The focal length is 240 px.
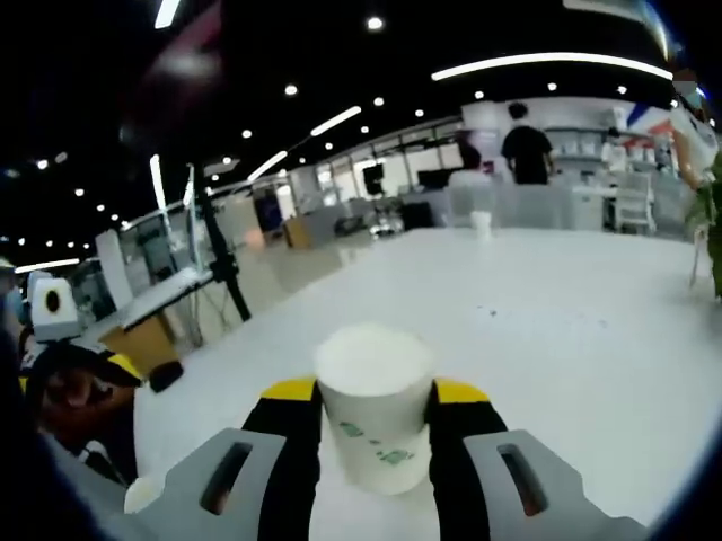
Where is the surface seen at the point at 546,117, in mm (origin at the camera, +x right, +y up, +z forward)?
(3134, 2843, 2762)

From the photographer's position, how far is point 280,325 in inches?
19.05

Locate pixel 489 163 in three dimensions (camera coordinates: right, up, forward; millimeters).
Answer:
(1355, 1298, 2365)

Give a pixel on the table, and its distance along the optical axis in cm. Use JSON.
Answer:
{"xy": [564, 338], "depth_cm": 24.7}

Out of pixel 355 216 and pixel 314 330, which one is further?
pixel 355 216

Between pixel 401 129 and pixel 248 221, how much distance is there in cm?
430.6

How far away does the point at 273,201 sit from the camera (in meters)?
5.20

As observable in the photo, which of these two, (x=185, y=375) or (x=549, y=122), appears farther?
(x=549, y=122)

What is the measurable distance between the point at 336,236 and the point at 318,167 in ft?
6.16

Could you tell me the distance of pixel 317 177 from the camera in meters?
5.46

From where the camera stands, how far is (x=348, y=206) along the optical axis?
531.4 centimetres

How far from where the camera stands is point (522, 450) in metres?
0.04

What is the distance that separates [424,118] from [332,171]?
2581 millimetres

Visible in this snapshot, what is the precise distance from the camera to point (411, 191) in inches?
190.46

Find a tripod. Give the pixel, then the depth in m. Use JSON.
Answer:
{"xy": [220, 271], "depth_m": 0.581}

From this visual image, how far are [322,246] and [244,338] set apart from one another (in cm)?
471.4

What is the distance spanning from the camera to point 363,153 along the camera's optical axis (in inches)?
210.91

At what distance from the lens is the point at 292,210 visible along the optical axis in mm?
5365

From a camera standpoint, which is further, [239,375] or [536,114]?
[536,114]
